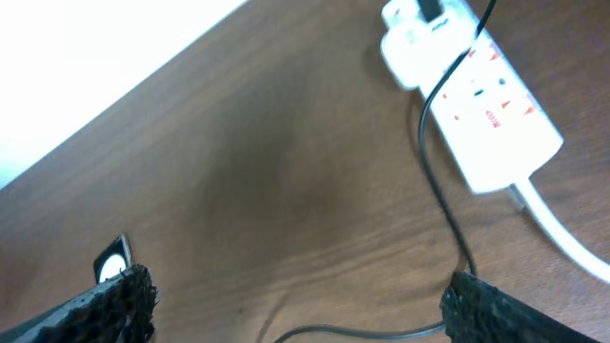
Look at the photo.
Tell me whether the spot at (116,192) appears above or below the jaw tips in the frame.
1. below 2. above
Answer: 2
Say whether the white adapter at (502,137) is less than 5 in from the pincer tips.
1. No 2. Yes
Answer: 1
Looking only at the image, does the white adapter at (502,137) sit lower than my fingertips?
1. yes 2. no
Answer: 2
